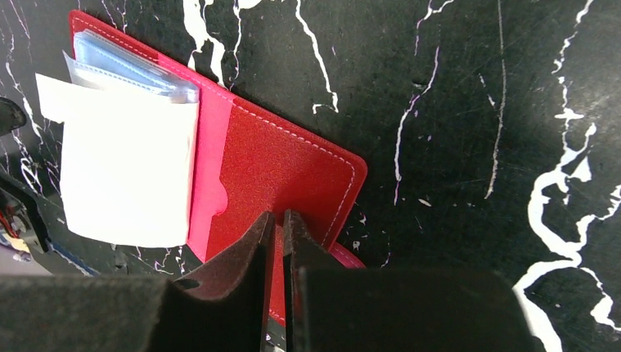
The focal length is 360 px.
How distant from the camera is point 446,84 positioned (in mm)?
103

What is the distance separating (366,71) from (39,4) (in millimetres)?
181

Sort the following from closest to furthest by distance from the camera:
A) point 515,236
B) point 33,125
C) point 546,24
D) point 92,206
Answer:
point 546,24 → point 515,236 → point 92,206 → point 33,125

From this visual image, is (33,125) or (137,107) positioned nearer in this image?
(137,107)

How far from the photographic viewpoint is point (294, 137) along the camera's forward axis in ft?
0.437

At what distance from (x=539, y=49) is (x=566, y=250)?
59mm

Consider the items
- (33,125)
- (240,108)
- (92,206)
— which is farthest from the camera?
(33,125)

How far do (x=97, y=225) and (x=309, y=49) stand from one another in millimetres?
135

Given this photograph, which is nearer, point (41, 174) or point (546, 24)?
point (546, 24)

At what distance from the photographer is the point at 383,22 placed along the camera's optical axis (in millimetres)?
103

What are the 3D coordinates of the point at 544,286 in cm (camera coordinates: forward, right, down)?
(11.5, 7.5, 3.6)

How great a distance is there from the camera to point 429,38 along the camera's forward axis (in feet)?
0.326

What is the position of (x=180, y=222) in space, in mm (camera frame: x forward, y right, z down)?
(176, -66, 23)

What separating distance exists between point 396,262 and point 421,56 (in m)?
0.078

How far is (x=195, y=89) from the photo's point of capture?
0.471 feet

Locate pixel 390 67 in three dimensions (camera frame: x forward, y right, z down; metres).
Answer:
(0.108, 0.024, -0.033)

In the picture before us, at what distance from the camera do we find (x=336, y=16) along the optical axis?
0.357ft

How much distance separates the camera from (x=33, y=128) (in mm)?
244

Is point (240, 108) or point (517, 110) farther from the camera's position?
point (240, 108)

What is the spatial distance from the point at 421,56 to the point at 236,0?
0.067 m

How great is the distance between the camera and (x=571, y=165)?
0.097m

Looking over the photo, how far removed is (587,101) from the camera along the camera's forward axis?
89 mm

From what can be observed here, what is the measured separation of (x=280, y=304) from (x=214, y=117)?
0.327 feet
